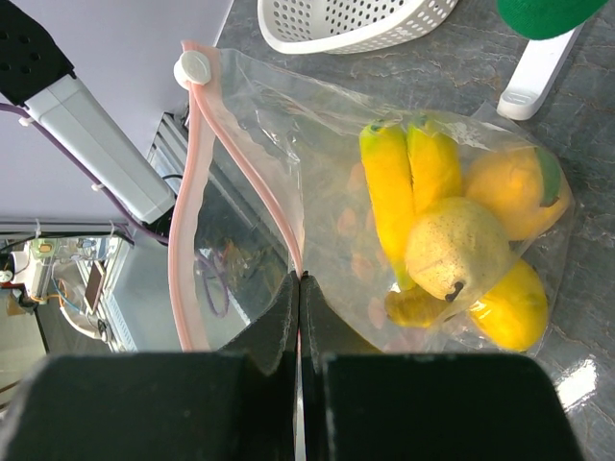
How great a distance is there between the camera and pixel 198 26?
2.259ft

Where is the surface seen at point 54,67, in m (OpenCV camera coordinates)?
(-0.229, -0.149, 0.338)

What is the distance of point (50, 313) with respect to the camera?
3.369 m

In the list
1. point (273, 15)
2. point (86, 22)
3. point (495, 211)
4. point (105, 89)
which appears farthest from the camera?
point (105, 89)

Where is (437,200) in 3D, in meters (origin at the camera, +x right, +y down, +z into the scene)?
(0.093, -0.022, 0.263)

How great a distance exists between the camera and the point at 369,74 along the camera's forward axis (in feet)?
1.460

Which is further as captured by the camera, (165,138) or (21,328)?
(21,328)

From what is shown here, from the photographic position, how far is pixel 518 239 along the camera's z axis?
266 millimetres

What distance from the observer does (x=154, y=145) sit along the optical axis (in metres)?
0.791

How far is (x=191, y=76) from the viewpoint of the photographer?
0.547 ft

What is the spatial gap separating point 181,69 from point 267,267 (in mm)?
406

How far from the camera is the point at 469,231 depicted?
0.241 metres

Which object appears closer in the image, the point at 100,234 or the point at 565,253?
the point at 565,253

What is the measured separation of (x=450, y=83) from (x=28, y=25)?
39.0 cm

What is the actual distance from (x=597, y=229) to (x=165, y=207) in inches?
18.05

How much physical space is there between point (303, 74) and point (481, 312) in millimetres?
381

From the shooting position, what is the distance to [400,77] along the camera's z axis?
1.373ft
